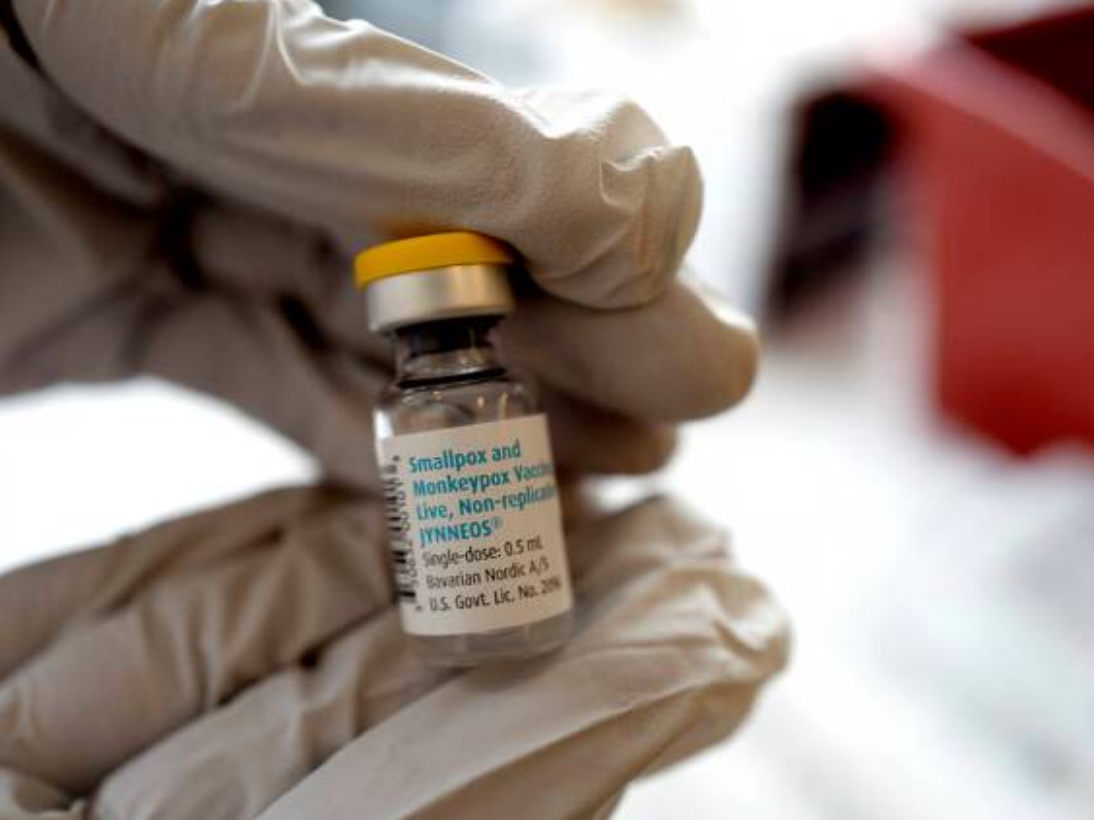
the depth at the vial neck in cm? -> 14.0
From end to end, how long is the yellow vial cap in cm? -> 1.4
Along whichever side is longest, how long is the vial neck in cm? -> 1.0
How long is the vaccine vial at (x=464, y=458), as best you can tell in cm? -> 4.1
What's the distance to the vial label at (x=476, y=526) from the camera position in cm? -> 12.7
